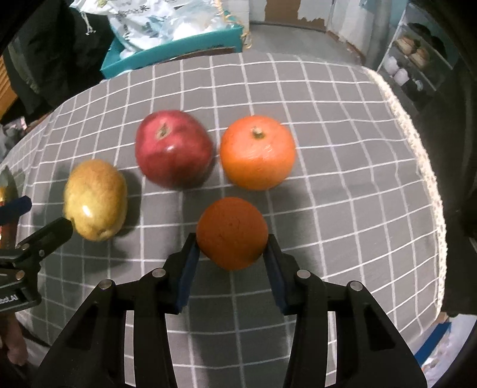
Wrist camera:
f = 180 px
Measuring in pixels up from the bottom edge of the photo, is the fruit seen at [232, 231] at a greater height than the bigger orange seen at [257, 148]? no
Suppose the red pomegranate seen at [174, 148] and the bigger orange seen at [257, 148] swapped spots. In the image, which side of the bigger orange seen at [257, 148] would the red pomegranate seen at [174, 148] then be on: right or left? right
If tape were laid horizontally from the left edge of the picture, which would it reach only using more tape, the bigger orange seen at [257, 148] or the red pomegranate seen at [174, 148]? the bigger orange
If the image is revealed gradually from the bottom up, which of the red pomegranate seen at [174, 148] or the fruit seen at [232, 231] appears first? the fruit
